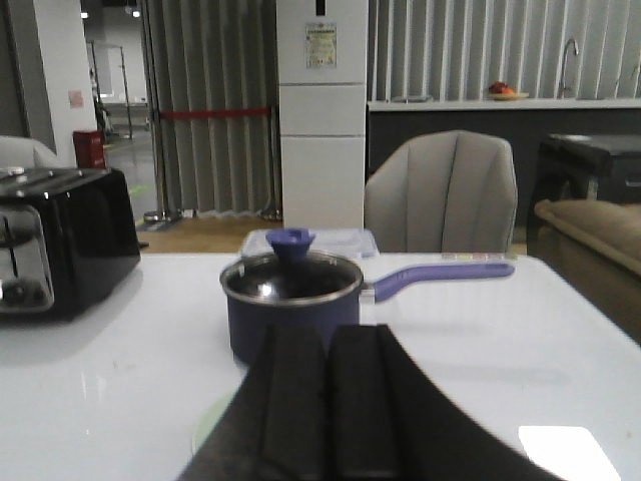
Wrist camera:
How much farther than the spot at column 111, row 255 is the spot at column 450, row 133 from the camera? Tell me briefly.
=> 85.3 cm behind.
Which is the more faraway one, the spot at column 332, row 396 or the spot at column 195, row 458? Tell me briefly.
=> It's the spot at column 332, row 396.
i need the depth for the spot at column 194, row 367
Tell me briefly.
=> Depth: 56.6 cm.
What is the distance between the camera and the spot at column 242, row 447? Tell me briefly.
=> Depth: 7.3 cm.
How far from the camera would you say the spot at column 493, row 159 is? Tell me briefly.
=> About 148.6 cm from the camera.
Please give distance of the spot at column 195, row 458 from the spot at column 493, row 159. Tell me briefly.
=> roughly 153.5 cm
